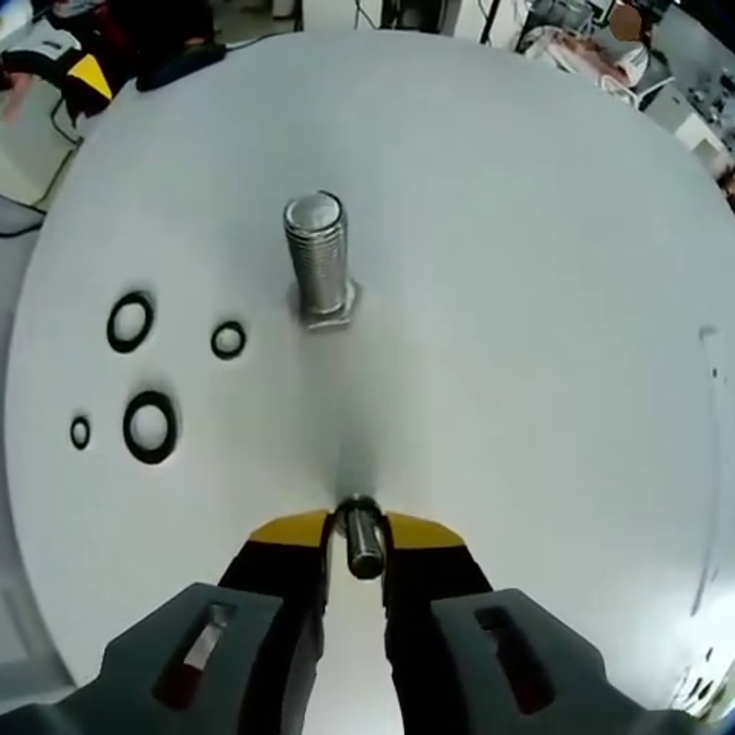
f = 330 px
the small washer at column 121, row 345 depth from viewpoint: 0.15 meters
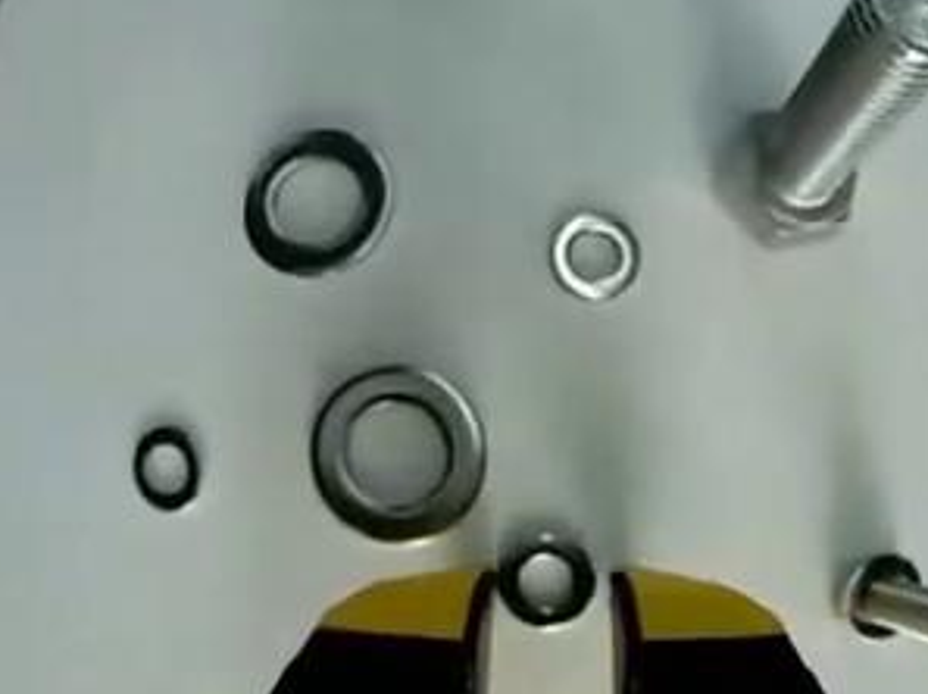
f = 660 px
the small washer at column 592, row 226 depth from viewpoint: 0.14 meters
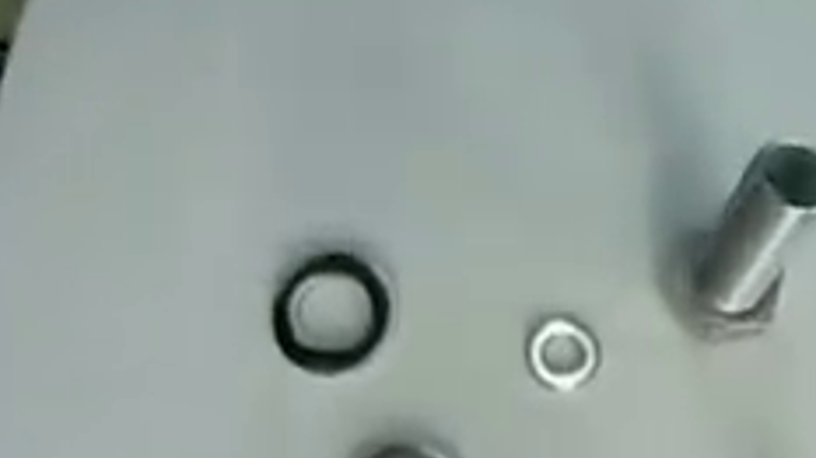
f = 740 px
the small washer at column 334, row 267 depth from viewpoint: 0.21 meters
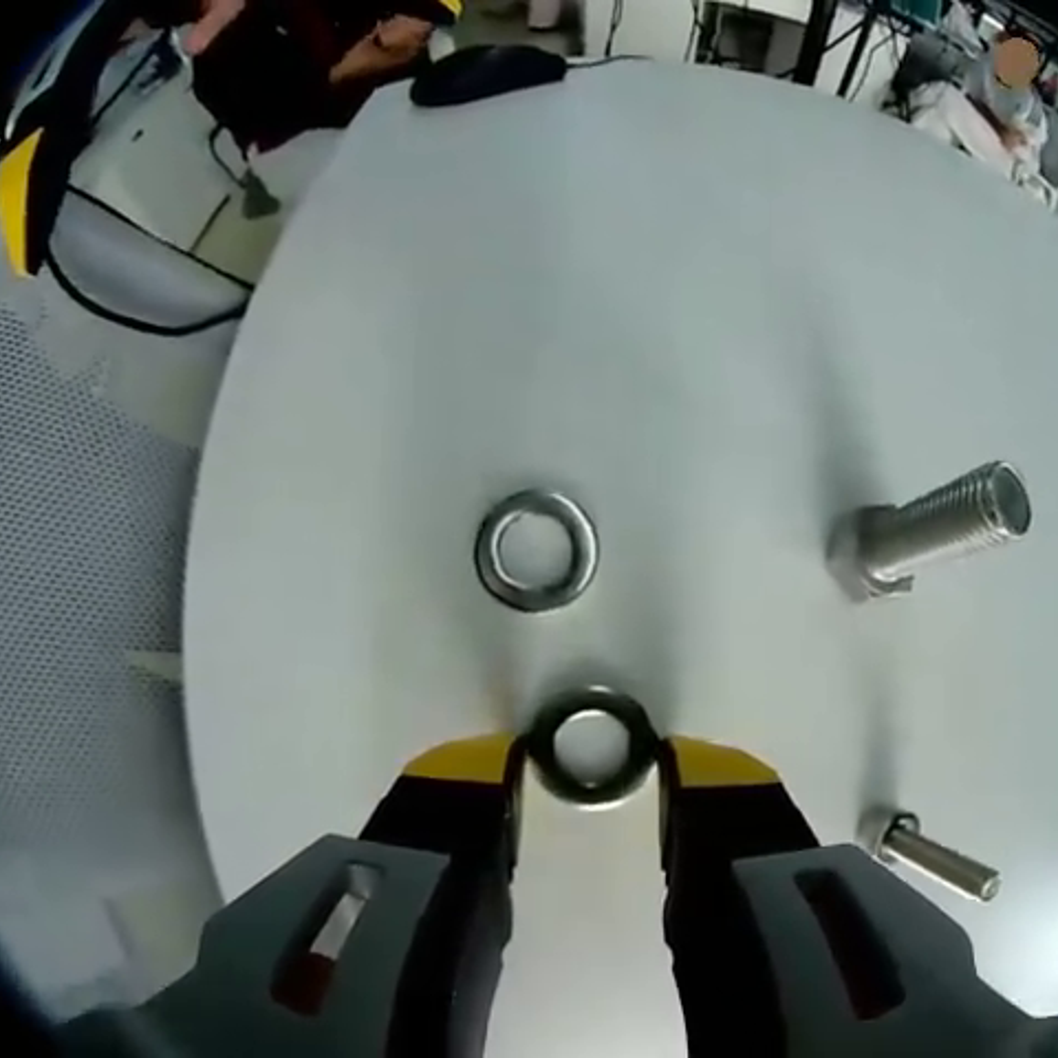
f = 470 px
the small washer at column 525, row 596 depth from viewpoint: 0.13 meters
